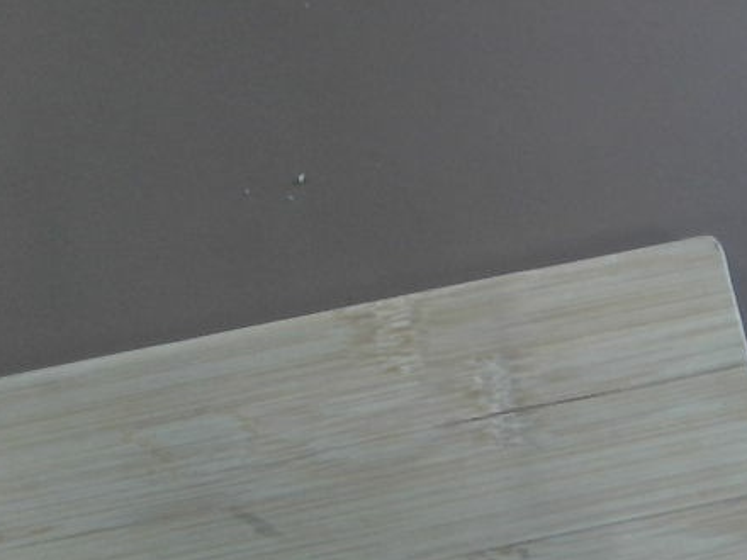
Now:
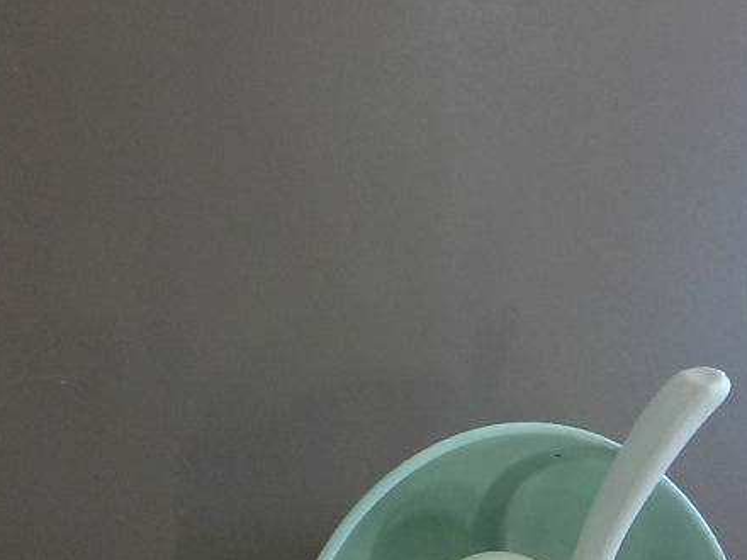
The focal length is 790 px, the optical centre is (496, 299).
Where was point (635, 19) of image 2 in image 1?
out of view
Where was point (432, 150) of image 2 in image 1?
out of view
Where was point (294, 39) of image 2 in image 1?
out of view
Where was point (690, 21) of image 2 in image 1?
out of view
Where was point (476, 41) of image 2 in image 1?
out of view
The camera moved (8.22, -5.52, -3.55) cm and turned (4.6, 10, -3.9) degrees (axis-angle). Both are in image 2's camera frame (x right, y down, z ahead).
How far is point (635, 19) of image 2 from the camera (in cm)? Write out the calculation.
Same point in image 1: out of view, so can't triangulate
Estimated depth ≈ 32.3 cm
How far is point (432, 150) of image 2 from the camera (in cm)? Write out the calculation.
Same point in image 1: out of view, so can't triangulate
Estimated depth ≈ 29.4 cm
